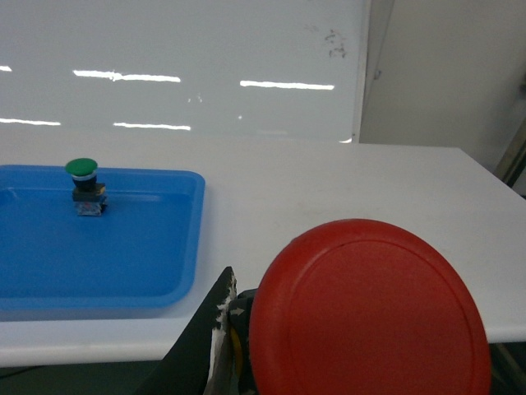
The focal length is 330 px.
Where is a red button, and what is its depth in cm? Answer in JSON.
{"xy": [370, 313], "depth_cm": 6.0}
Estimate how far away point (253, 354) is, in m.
0.066
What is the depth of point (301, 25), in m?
0.712
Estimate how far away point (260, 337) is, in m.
0.066
